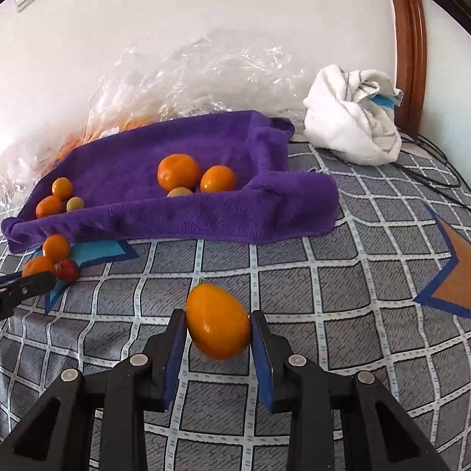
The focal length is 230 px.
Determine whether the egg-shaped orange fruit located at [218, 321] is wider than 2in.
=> no
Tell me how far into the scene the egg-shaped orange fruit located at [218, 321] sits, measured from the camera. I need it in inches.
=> The egg-shaped orange fruit located at [218, 321] has a depth from the camera of 4.2in.
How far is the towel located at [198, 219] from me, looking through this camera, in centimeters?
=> The range from the camera to the towel located at [198, 219] is 18.3cm.
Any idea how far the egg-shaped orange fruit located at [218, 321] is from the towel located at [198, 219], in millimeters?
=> In the real scene, the egg-shaped orange fruit located at [218, 321] and the towel located at [198, 219] are separated by 99mm, point to point.
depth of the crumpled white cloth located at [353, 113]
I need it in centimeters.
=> The crumpled white cloth located at [353, 113] appears at a camera distance of 19.1cm.
